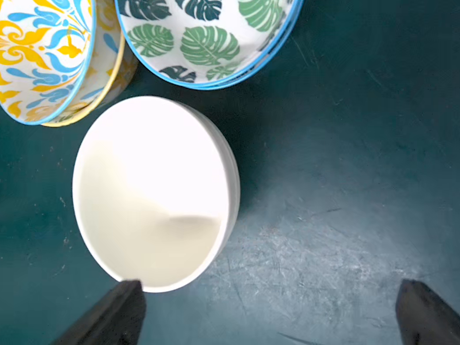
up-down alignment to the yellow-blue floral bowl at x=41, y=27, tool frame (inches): up by 1.9
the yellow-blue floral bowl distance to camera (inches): 10.0
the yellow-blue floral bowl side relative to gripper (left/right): left
